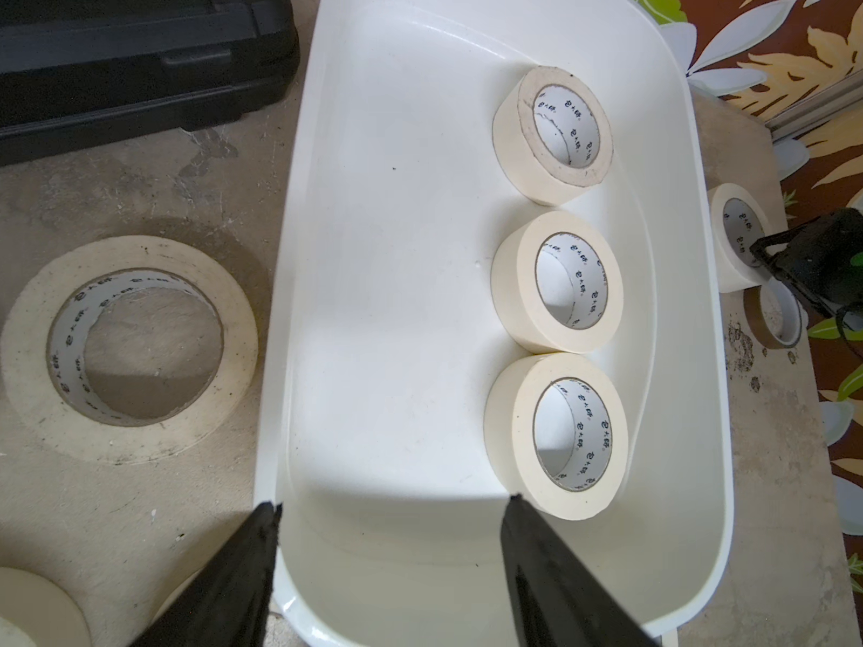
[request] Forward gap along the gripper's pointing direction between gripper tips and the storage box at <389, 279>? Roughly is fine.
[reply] 21 cm
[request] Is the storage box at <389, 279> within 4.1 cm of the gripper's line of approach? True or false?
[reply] true
